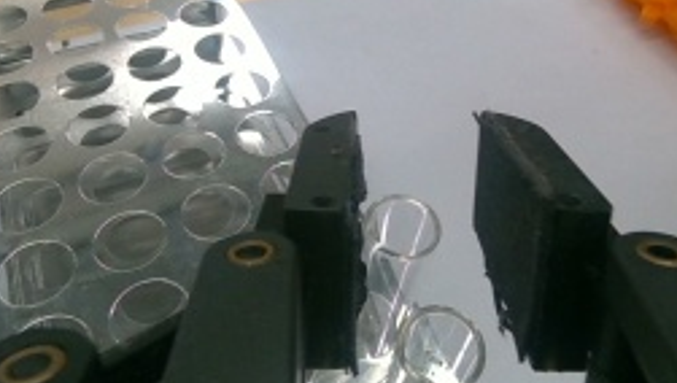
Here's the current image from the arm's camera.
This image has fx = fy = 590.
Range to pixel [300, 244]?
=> 8.2 cm
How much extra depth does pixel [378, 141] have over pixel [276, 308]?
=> 22.1 cm
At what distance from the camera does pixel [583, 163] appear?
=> 28.1 cm
